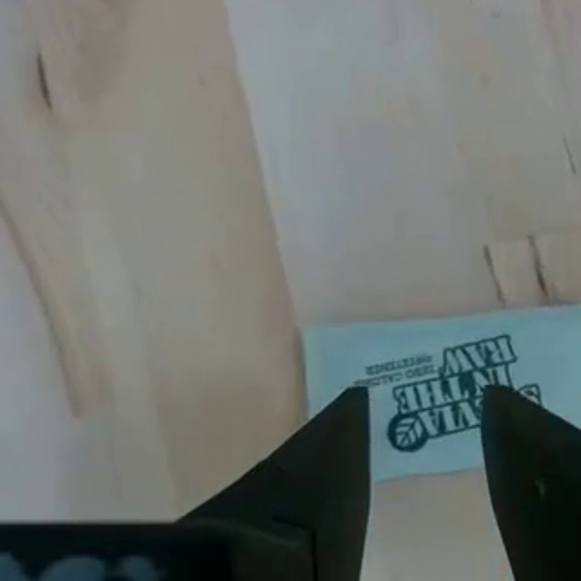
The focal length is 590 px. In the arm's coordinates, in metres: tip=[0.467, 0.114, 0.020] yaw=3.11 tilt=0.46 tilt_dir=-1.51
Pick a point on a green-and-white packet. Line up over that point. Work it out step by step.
Green-and-white packet: at (429, 362)
Where the gripper would land: (429, 407)
Offset right in the picture: about 0.001 m
Offset up in the picture: about 0.009 m
Picture right, in the arm's axes = (cos(yaw), sin(yaw)) = (cos(3.11), sin(3.11)) = (-1.000, 0.032)
Picture up, in the arm's axes = (-sin(yaw), cos(yaw)) = (-0.032, -1.000)
Move = offset right * picture right + offset up * picture up = 0.001 * (-1.000, 0.032) + 0.009 * (-0.032, -1.000) = (-0.001, -0.009) m
New position = tip + move = (0.467, 0.114) + (-0.001, -0.009) = (0.466, 0.105) m
Distance to move = sqrt((-0.001)^2 + (-0.009)^2) = 0.009 m
Lined up before the move (within 0.02 m)? 0.009 < 0.02, so yes
